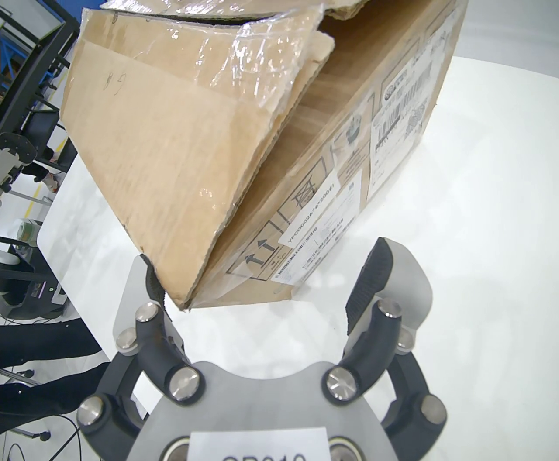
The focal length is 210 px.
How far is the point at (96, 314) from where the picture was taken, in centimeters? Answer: Estimated at 34.8 centimeters.
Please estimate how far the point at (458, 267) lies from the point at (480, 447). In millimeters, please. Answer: roughly 151 millimeters
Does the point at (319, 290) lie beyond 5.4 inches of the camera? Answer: Yes.
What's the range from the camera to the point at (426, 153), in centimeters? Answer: Looks like 22.2 centimeters.
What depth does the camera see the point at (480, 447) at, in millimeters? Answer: Close to 153 millimeters.
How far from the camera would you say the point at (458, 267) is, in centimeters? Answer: About 18.9 centimeters from the camera.
